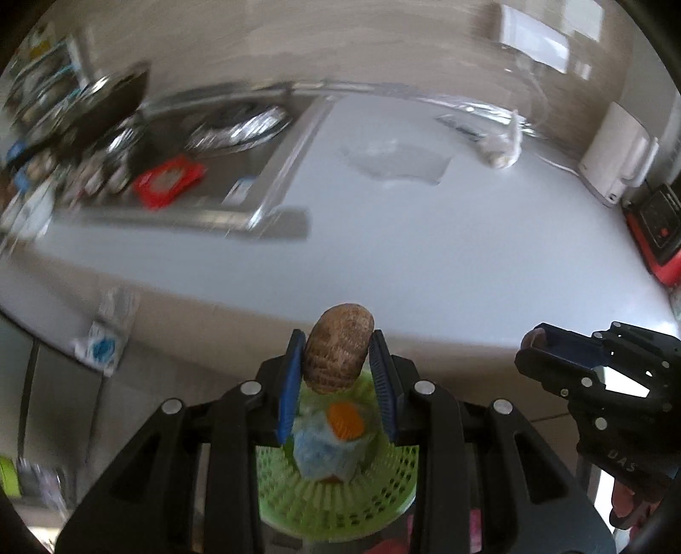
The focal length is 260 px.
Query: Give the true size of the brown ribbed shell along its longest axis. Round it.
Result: 0.04 meters
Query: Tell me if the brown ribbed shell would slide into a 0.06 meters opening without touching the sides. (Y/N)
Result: Y
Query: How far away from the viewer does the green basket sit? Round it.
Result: 0.31 meters
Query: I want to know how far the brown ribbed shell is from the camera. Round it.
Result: 0.10 meters
